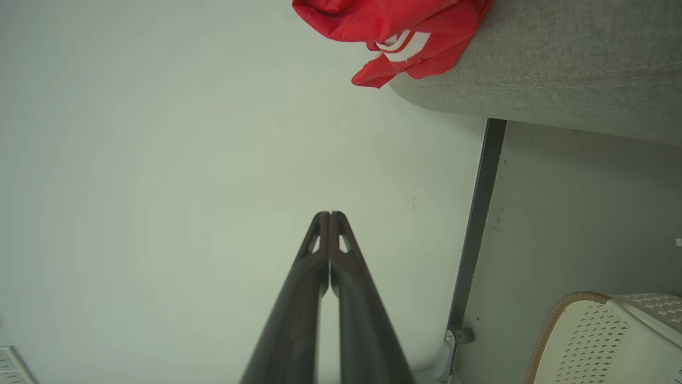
Could you work out the distance between the spot at (347, 125) and the spot at (91, 169)? Use cm. Roughly is fine. -> 52
Could you work out the distance between the spot at (273, 24) and the spot at (423, 128)? Use cm. Roughly is fine. -> 35
Could you work out the distance between the spot at (535, 174) and the spot at (568, 190)? Use cm. Roughly is fine. -> 8
What is the depth value of the spot at (535, 174)? Use cm. Roughly is fine. -> 54
Depth check: is the spot at (91, 169) in front of the spot at (139, 24) from the camera's point of view? Return a boolean. -> False
Checking: how far is the spot at (568, 190) from my camera right now? Use cm. Roughly is fine. -> 47
